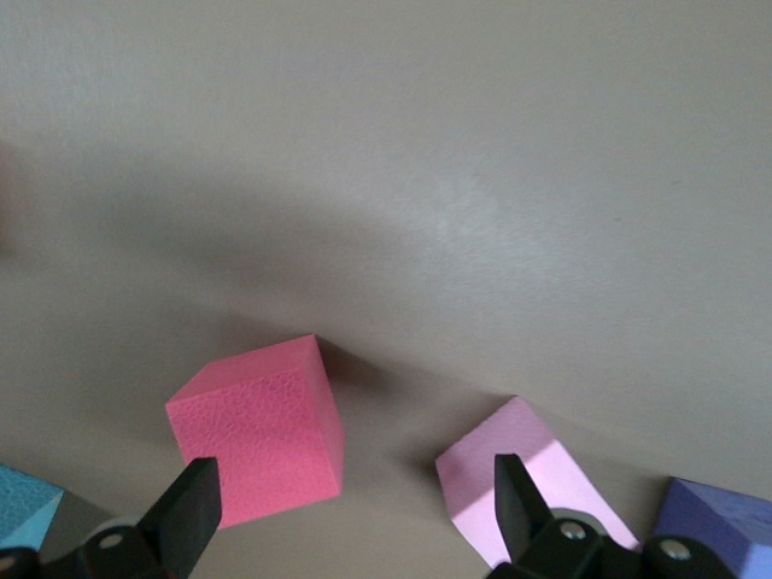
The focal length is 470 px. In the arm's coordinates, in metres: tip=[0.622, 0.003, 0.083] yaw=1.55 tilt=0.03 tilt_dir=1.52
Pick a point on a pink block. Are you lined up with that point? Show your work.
Pink block: at (258, 410)
Where the gripper would land: (363, 382)
Offset right in the picture ≈ -0.042 m
Offset up in the picture ≈ 0.007 m, ignoring height (the point only appears below the landing spot because of the viewpoint)
Picture right, in the arm's axes = (cos(yaw), sin(yaw)) = (cos(1.55), sin(1.55)) = (0.021, 1.000)
Picture up, in the arm's axes = (-sin(yaw), cos(yaw)) = (-1.000, 0.021)
Move = offset right * picture right + offset up * picture up = -0.042 * (0.021, 1.000) + 0.007 * (-1.000, 0.021) = (-0.008, -0.042) m
Goal = tip + move = (0.622, 0.003) + (-0.008, -0.042) = (0.614, -0.039) m
Distance to move = sqrt((-0.008)^2 + (-0.042)^2) = 0.043 m
Lined up (within 0.02 m)? 0.043 >= 0.02, so no
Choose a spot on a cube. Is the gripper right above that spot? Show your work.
Cube: at (730, 521)
Where the gripper would land: (363, 382)
Offset right in the picture ≈ 0.179 m
Offset up in the picture ≈ -0.063 m
Picture right, in the arm's axes = (cos(yaw), sin(yaw)) = (cos(1.55), sin(1.55)) = (0.021, 1.000)
Picture up, in the arm's axes = (-sin(yaw), cos(yaw)) = (-1.000, 0.021)
Move = offset right * picture right + offset up * picture up = 0.179 * (0.021, 1.000) + (-0.063) * (-1.000, 0.021) = (0.067, 0.178) m
Goal = tip + move = (0.622, 0.003) + (0.067, 0.178) = (0.689, 0.181) m
Distance to move = sqrt(0.067^2 + 0.178^2) = 0.190 m
Lined up (within 0.02 m)? 0.190 >= 0.02, so no
